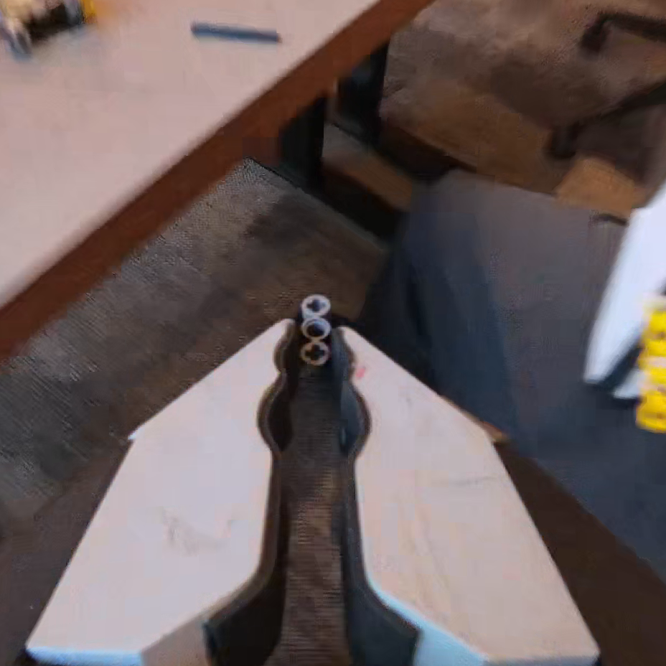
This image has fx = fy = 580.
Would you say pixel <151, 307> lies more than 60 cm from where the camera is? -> yes
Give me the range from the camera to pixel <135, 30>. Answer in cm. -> Its depth is about 32.3 cm.
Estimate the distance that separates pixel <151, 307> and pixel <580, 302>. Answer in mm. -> Around 813 mm, point to point.
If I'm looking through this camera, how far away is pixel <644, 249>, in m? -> About 0.196 m from the camera.
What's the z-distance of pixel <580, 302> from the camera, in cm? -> About 38.0 cm from the camera.
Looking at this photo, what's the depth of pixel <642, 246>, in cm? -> 19.6 cm from the camera.
